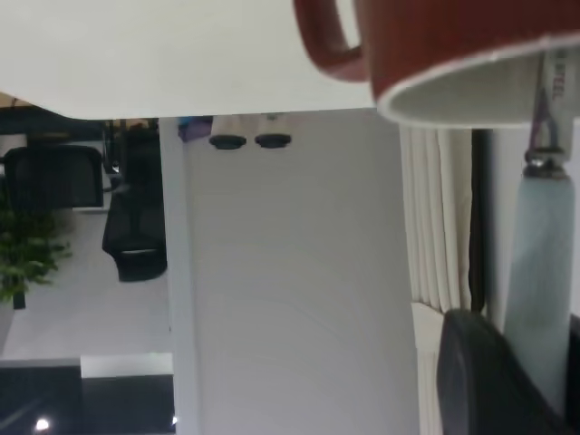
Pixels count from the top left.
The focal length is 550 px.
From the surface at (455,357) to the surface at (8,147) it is 3.0 m.
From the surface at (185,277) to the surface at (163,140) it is 0.4 m.
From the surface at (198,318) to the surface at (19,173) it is 1.7 m.
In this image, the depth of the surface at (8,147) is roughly 2.7 m.
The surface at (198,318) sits 1.5 m from the camera.
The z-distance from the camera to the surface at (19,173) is 2.7 m.
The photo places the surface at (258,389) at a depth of 1.5 m.
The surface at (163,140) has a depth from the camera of 1.5 m.
